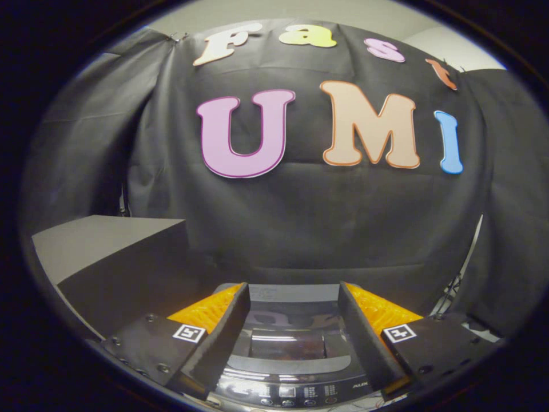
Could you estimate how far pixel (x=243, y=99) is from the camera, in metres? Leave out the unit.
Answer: 0.473
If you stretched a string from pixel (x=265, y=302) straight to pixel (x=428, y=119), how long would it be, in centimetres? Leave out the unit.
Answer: 78.5
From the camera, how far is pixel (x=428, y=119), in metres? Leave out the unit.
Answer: 0.399
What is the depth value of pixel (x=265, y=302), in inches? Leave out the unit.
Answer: 14.0
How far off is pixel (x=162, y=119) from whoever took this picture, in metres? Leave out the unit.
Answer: 0.499
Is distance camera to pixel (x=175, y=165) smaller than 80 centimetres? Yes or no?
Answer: Yes
